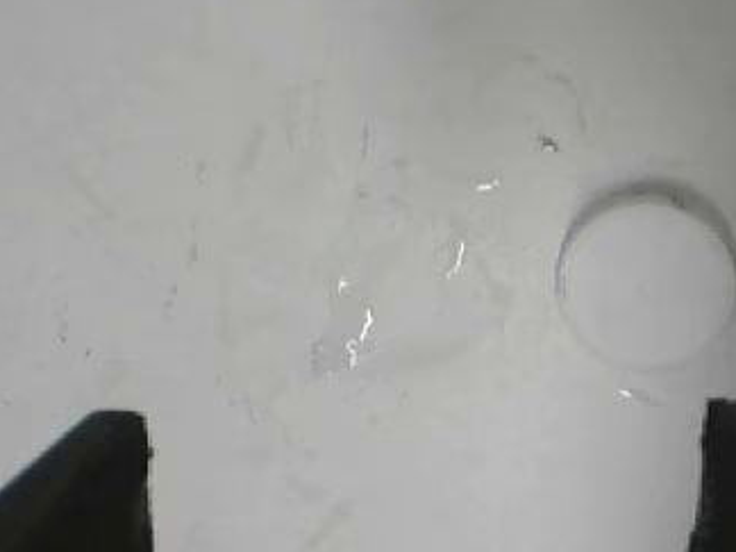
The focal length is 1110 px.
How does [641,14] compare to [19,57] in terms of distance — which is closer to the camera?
[641,14]

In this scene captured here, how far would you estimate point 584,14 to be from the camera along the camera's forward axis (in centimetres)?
23.7

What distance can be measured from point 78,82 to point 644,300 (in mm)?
141

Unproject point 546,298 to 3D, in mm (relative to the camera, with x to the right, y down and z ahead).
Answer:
(41, 5, 255)

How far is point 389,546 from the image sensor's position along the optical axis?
0.920 ft

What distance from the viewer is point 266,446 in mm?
281

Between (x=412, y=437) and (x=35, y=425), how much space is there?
3.92 inches

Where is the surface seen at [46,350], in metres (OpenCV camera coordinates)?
(-0.081, 0.019, 0.290)

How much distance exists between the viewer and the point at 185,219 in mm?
272

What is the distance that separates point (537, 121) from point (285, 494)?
4.46 inches

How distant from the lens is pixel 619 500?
26.3 centimetres

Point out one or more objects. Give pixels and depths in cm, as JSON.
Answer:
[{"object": "table", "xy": [385, 276], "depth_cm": 26.3}]

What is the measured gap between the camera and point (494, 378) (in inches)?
10.35

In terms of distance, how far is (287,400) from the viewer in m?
0.277

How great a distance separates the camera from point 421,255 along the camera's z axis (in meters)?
0.260

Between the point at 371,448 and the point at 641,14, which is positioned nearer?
the point at 641,14

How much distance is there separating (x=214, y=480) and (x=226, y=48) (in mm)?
108

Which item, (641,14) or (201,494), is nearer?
(641,14)
